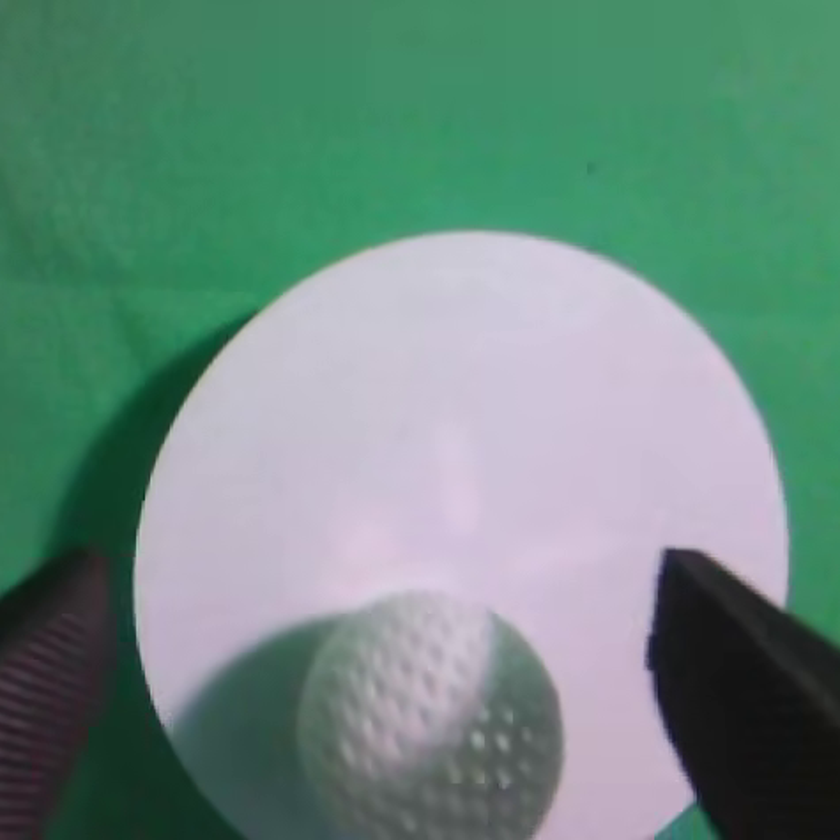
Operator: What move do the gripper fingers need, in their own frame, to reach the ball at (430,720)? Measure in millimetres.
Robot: right: 6 millimetres, down: 16 millimetres, back: 2 millimetres
